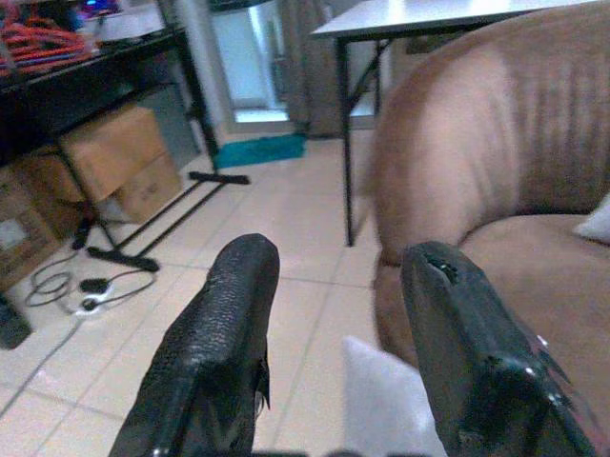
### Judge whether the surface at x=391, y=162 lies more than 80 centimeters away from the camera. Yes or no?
no

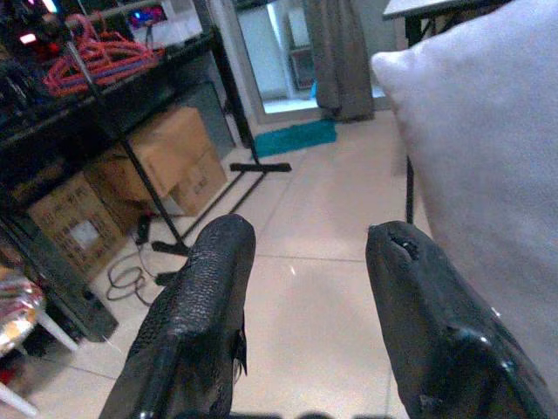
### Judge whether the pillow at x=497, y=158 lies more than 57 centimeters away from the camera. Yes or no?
no

